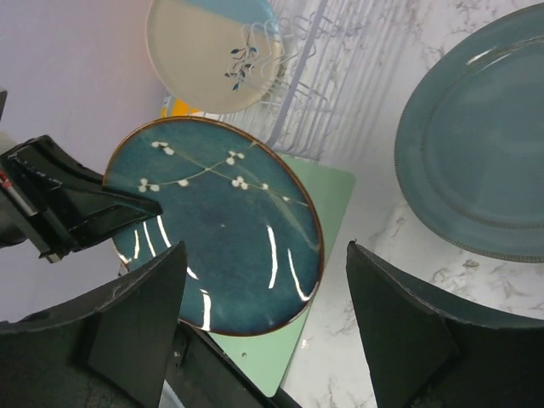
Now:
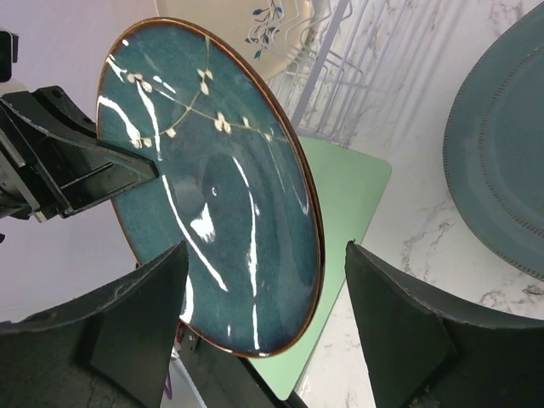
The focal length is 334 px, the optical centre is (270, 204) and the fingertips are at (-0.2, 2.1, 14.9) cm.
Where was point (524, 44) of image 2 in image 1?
[446, 76]
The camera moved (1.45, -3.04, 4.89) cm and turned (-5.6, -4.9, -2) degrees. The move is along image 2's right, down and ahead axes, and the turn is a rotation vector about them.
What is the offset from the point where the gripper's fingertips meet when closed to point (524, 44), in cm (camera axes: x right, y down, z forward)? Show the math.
Same point in image 1: (446, 76)
Lens distortion: small
Corrected for the turn = (446, 76) rotated by (5.6, 4.9, 2) degrees = (499, 36)
Shift in x = 499 - 524 = -25 px
Pixels from centre = 499 - 270 = 229 px
Depth = (focal length * move right - pixels from centre * move ahead) / shift = (334 * 1.45 - 229 * 4.89) / (-25) = (484.3 - 1119.81) / (-25) = -635.51 / (-25) = 25.4 cm
Right of the camera ~ 19.6 cm
Down from the camera ~ -12.3 cm
From the fingertips = (right, down, depth) - fingertips = (19.6, -12.3, 25.4) - (-0.2, 2.1, 14.9) = (19.8, -14.4, 10.5) cm
Would closing now pinch that exact spot? no
